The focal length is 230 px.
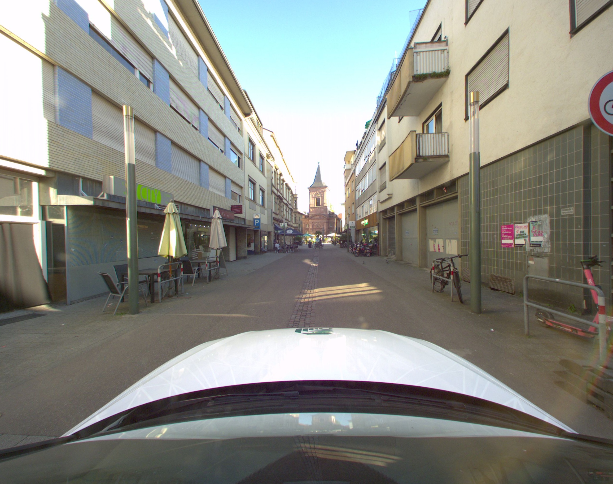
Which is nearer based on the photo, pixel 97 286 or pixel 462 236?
pixel 97 286

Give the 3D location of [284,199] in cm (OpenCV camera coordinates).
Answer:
(-487, -758, 4312)

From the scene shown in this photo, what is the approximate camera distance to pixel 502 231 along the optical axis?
631 cm

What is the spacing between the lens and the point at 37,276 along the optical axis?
5303 millimetres

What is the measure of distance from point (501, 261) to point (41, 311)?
1151 centimetres

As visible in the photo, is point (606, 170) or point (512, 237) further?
point (512, 237)

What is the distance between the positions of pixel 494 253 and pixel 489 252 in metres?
0.24

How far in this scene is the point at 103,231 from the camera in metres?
6.65

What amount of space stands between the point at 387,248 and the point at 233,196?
1292cm

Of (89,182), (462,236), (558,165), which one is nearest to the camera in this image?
(558,165)

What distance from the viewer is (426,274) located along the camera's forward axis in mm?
9643

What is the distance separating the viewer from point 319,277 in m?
9.64

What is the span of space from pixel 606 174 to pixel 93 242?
11737mm

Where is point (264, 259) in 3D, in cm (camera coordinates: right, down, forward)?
(-364, 147, 1819)

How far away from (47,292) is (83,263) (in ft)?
3.01

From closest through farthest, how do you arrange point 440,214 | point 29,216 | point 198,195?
point 29,216
point 440,214
point 198,195

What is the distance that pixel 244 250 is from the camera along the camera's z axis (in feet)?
63.6

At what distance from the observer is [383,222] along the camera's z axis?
18865 millimetres

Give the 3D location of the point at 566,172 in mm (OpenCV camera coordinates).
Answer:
(5200, -1366, 4674)

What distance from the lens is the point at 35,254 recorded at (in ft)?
17.6

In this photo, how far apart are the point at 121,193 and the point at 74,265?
2.12 m

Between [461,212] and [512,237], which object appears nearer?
[512,237]

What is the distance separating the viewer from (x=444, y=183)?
9364 mm
